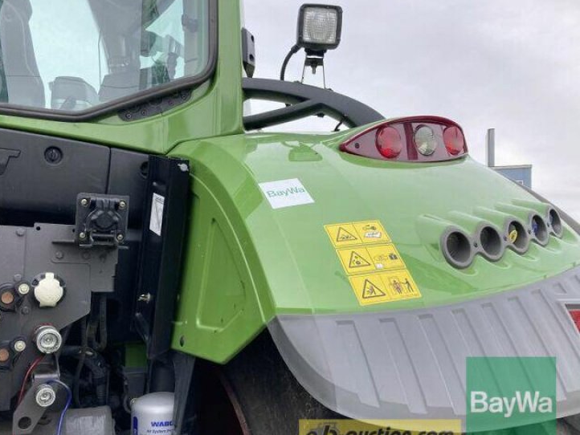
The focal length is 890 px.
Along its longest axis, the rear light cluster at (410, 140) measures 1 ft.
